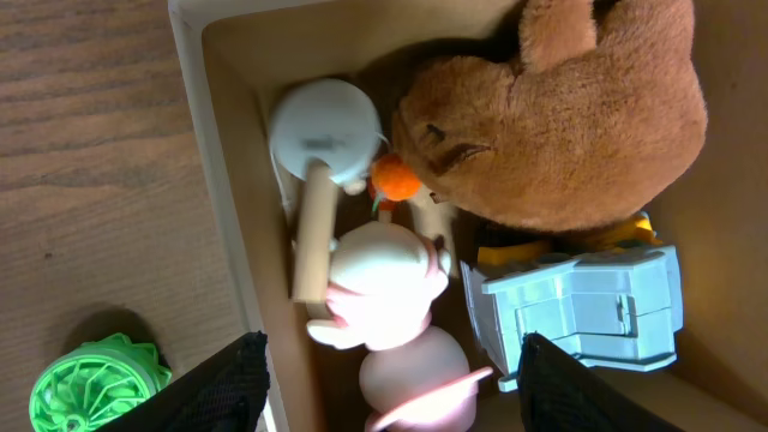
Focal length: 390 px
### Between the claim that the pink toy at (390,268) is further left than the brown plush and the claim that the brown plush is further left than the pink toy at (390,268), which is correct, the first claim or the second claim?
the first claim

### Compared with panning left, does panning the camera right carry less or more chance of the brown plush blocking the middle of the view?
more

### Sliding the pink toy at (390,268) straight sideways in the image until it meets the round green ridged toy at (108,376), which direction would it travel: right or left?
left

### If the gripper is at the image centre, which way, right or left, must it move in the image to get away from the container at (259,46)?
right

